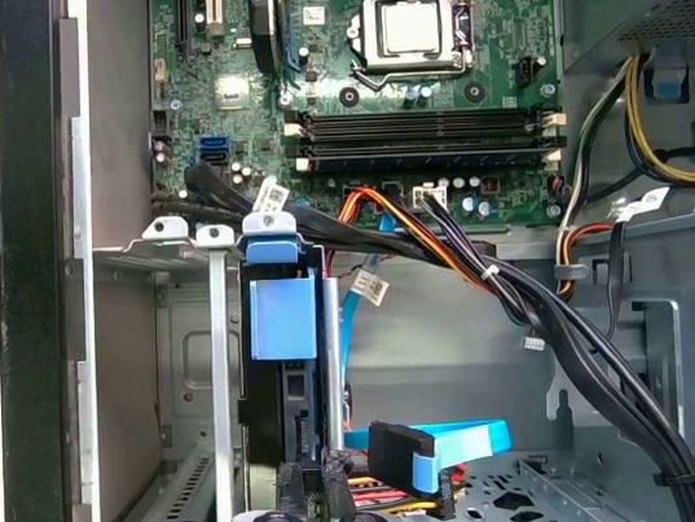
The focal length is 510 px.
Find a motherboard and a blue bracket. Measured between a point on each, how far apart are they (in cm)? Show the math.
Motherboard: pixel (403, 82), depth ≈ 30.5 cm
Blue bracket: pixel (460, 442), depth ≈ 12.8 cm
Difference across the image ≈ 16.3 cm
Depth difference = 30.5 - 12.8 = 17.7 cm
Distance = √(difference across the image² + depth difference²) = √(16.3² + 17.7²) = 24.1 cm
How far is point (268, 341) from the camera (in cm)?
16.7
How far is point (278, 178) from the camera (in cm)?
30.7
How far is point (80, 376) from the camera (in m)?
0.16
